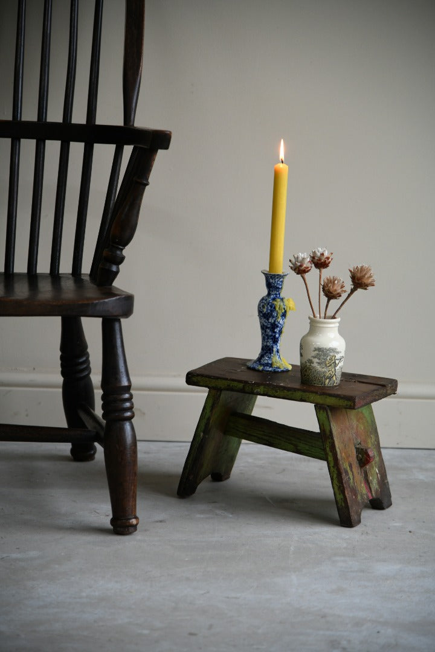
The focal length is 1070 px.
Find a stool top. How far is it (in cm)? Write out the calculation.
Pixel: (292, 383)
Endpoints: (188, 373), (393, 393)
Size in the image = sqrt((393 - 188)^2 + (393 - 373)^2) = 206 px
Actual size ≈ 36.1 cm
Depth = focal length * actual size / size in the image = 1070 * 36.1 / 206 = 187.5 cm
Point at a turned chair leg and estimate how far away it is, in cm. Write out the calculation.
Pixel: (119, 428)
Endpoints: (111, 319), (126, 532)
Size in the image = sqrt((126 - 111)^2 + (532 - 319)^2) = 214 px
Actual size ≈ 35.1 cm
Depth = focal length * actual size / size in the image = 1070 * 35.1 / 214 = 175.5 cm
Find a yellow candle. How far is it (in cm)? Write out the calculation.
Pixel: (278, 215)
Endpoints: (275, 272), (281, 139)
Size in the image = sqrt((281 - 275)^2 + (272 - 139)^2) = 133 px
Actual size ≈ 23.6 cm
Depth = focal length * actual size / size in the image = 1070 * 23.6 / 133 = 189.9 cm
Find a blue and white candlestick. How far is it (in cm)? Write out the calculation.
Pixel: (272, 325)
Endpoints: (269, 371), (276, 274)
Size in the image = sqrt((276 - 269)^2 + (371 - 274)^2) = 97 px
Actual size ≈ 17.6 cm
Depth = focal length * actual size / size in the image = 1070 * 17.6 / 97 = 194.1 cm
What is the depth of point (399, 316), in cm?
230.7
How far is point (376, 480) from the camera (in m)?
1.905
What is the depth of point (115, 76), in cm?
223.6
